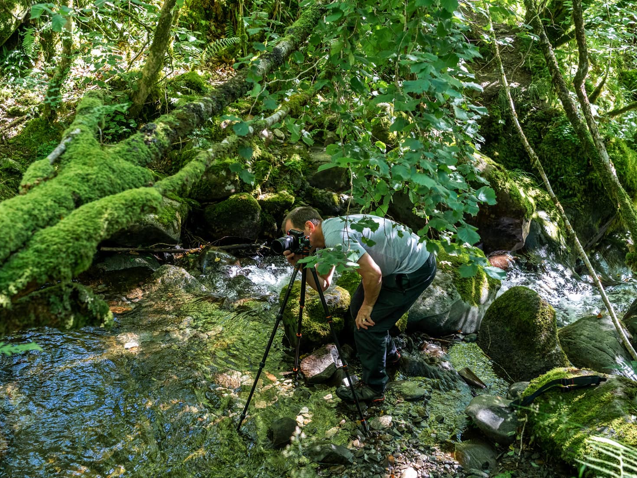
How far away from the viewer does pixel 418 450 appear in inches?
132

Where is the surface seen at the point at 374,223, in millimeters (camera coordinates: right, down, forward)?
(286, -80, 2188)

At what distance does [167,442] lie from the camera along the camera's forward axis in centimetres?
327

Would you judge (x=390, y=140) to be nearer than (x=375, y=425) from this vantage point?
No

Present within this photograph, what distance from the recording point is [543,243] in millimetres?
8115

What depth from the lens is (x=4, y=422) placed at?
3281mm

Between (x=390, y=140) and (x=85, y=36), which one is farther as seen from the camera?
(x=390, y=140)

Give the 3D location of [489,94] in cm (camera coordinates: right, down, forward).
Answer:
(394, -332, 996)

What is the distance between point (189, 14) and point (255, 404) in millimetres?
8815

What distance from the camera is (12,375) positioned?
386cm

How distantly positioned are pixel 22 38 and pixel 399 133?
7.59 metres

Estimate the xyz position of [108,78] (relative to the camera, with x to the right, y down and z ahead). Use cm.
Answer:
(-312, -239, 632)

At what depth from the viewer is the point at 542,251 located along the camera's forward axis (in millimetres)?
8059

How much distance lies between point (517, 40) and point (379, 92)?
29.6ft

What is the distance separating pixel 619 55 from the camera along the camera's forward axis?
759 cm

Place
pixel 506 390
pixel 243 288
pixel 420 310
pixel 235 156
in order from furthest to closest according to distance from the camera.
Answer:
pixel 235 156
pixel 243 288
pixel 420 310
pixel 506 390

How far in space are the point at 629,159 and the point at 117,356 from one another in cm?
928

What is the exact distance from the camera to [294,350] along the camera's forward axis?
4.68m

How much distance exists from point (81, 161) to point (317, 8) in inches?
76.7

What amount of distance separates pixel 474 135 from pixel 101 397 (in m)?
3.61

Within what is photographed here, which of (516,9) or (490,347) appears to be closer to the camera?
(490,347)

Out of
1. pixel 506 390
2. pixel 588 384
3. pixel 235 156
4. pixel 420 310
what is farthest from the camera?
pixel 235 156

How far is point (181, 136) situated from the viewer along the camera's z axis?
212 cm
